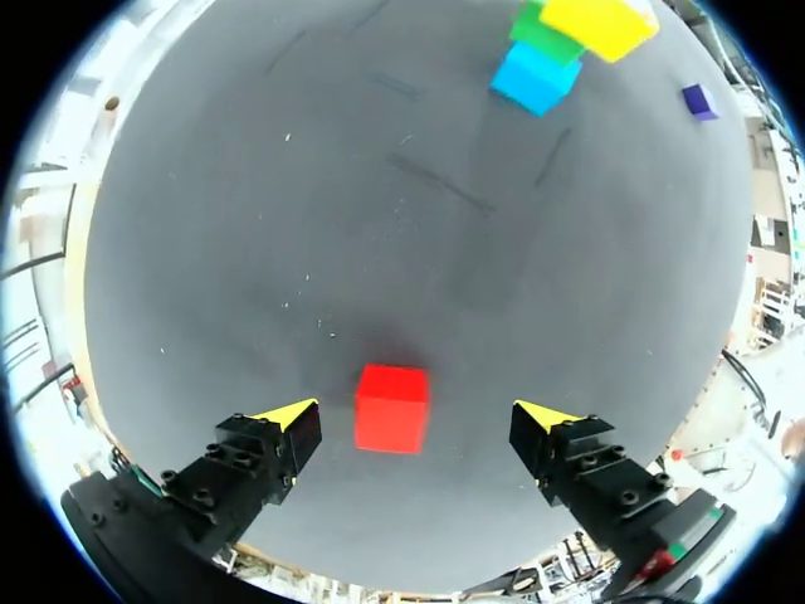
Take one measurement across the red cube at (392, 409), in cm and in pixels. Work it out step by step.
Real size ≈ 3.0 cm
Endpoints: (356, 406), (428, 412)
Size in pixels = sqrt((428 - 356)^2 + (412 - 406)^2) = 72 px
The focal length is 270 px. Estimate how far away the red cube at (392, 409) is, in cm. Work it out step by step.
Depth = focal length * real size / size in pixels = 270 * 3.0 / 72 = 11.2 cm
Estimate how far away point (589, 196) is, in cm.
11.1
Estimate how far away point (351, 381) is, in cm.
13.2
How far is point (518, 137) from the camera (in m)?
0.10
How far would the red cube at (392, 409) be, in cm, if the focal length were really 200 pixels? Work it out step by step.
Depth = focal length * real size / size in pixels = 200 * 3.0 / 72 = 8.3 cm
